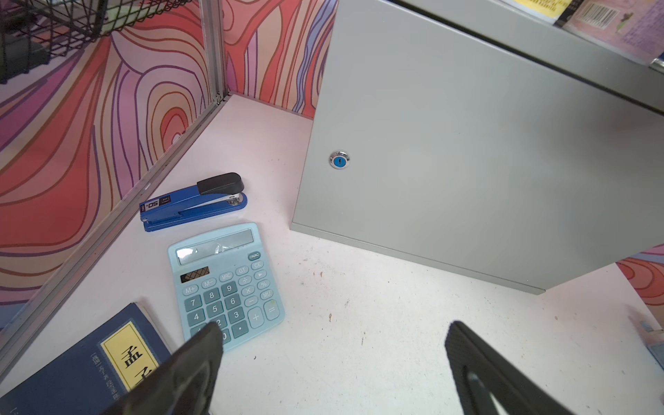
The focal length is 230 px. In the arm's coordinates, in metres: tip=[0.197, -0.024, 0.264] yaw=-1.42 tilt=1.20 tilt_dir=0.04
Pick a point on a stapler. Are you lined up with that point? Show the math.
Stapler: pixel (194, 201)
Going straight down, the gripper lands at: (268, 394)
Offset right in the picture ≈ -0.155 m
Offset up in the picture ≈ 0.218 m
Picture right, in the arm's axes = (cos(yaw), sin(yaw)) = (cos(-1.42), sin(-1.42)) = (0.150, -0.989)
Picture up, in the arm's axes = (-sin(yaw), cos(yaw)) = (0.989, 0.150)
Move = offset right × picture right + offset up × picture up = -0.155 × (0.150, -0.989) + 0.218 × (0.989, 0.150) = (0.192, 0.186) m
Target = tip + move = (0.197, -0.024) + (0.192, 0.186) = (0.389, 0.162) m
Distance to move = √(0.192² + 0.186²) = 0.267 m
Lined up (within 0.02 m)? 0.267 ≥ 0.02, so no
